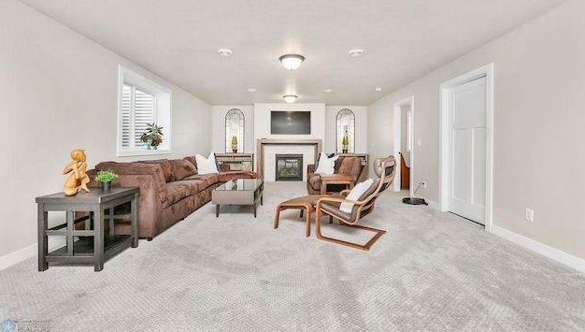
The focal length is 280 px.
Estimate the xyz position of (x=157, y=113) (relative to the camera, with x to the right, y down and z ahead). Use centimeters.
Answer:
(-276, -107, 568)

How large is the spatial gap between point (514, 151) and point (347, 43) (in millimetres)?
2309

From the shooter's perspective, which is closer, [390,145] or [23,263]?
[23,263]

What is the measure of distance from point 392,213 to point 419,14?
2.79 m

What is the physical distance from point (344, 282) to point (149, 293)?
1.38 m

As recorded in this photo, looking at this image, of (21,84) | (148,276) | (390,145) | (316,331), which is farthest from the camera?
(390,145)

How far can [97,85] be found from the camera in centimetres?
361

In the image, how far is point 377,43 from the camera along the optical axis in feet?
11.5

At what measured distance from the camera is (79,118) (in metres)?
3.31

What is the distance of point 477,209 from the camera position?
381 centimetres

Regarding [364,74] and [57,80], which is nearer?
[57,80]

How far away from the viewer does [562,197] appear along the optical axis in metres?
2.55

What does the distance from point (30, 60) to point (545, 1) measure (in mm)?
4819

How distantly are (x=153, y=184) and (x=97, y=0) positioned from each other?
182cm

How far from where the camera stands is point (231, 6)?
2.62 meters

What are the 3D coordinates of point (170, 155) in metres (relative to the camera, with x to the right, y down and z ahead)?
(-2.56, -0.22, 5.83)

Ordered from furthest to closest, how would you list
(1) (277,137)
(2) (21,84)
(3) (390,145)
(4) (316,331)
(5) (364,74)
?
(1) (277,137) → (3) (390,145) → (5) (364,74) → (2) (21,84) → (4) (316,331)

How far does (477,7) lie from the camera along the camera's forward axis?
2.59 metres

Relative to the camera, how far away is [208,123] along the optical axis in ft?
27.8

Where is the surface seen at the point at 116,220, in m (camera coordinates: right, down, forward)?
(-1.93, 0.59, 3.05)

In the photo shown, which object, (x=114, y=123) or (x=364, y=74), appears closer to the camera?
(x=114, y=123)

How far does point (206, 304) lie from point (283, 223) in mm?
2053

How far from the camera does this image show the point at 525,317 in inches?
64.2
